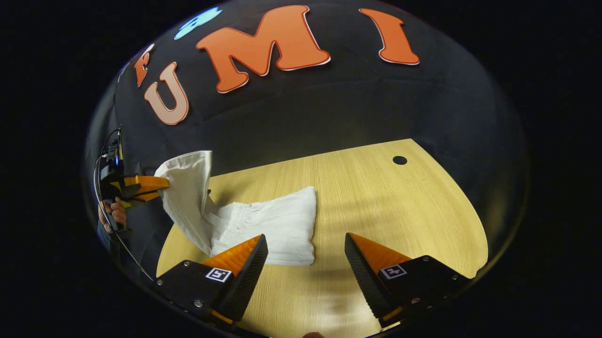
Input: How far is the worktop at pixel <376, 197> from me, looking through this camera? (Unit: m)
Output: 0.36 m.
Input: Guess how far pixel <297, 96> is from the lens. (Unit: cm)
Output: 39 cm.
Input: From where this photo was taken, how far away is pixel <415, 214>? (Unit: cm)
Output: 28 cm.
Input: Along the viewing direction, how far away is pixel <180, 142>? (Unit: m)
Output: 0.49 m.
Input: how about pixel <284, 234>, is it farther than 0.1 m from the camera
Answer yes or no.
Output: Yes.
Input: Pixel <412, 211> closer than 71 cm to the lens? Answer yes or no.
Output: Yes.
